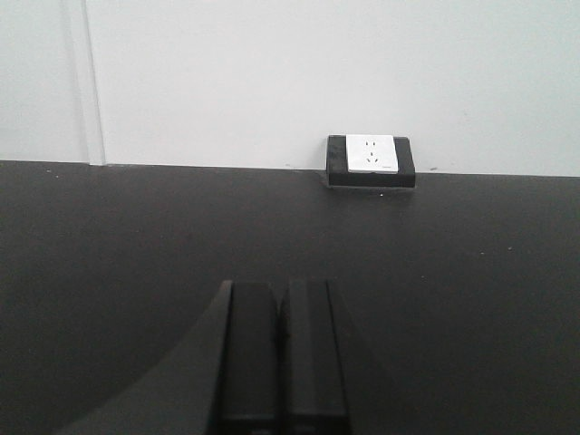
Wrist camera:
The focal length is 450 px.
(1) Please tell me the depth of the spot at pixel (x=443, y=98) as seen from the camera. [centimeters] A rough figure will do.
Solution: 78 centimeters
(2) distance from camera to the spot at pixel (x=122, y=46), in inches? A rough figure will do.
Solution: 30 inches
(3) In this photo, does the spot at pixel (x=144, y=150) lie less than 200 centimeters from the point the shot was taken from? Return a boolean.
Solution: True
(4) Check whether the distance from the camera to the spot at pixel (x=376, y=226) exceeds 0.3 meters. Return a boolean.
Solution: True
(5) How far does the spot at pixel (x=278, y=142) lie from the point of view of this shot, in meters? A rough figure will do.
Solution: 0.81 meters
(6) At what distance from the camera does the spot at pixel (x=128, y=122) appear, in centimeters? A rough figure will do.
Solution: 80 centimeters
